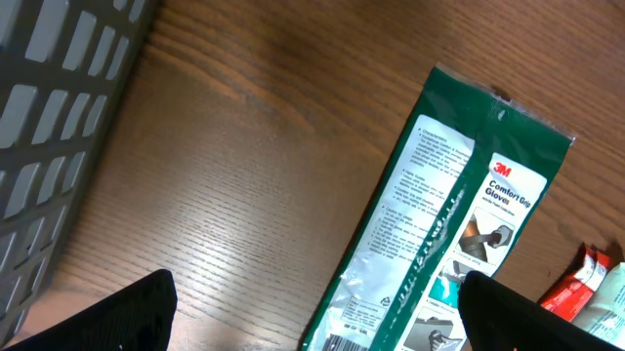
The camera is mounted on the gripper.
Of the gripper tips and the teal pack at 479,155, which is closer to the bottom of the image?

The gripper tips are nearer the bottom of the image than the teal pack at 479,155.

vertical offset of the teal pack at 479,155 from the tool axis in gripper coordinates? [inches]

It's 1.0 in down.

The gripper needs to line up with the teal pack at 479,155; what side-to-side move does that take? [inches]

It comes to 5.2 in to the right.

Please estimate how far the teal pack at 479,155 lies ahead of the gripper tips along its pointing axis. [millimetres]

Around 166 mm to go.

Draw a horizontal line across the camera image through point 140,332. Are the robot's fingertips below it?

No.

